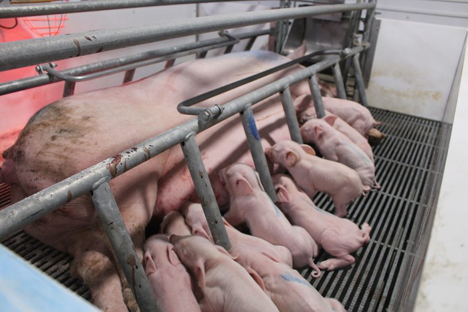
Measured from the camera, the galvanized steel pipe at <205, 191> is 1.44 metres away.
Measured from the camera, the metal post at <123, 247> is 1.26 metres away.
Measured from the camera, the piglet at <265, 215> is 1.56 metres away.
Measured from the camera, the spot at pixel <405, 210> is 1.78 metres away.
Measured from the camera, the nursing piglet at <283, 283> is 1.33 metres away.
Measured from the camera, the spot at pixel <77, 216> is 1.41 metres away.
